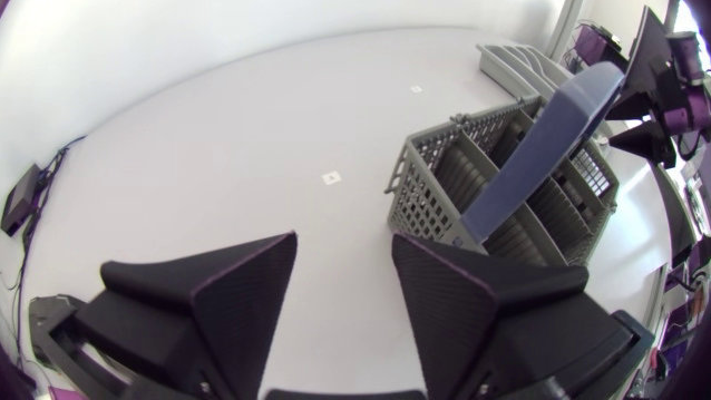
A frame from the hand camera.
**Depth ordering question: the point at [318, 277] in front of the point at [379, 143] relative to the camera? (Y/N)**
Y

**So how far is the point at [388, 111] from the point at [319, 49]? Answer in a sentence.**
The distance separating the point at [388, 111] and the point at [319, 49] is roughly 264 mm.

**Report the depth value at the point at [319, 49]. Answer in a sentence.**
The range from the camera to the point at [319, 49] is 520 mm.

